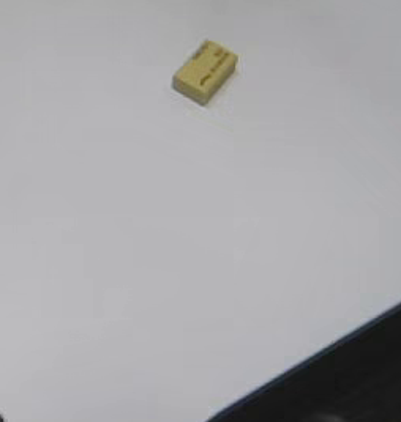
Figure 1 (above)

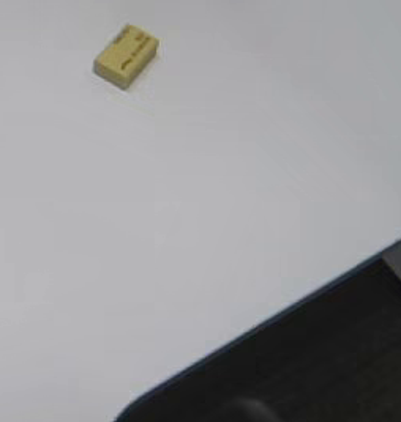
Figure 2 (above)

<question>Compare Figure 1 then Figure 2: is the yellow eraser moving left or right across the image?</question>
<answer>left</answer>
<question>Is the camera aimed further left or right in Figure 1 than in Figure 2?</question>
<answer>left</answer>
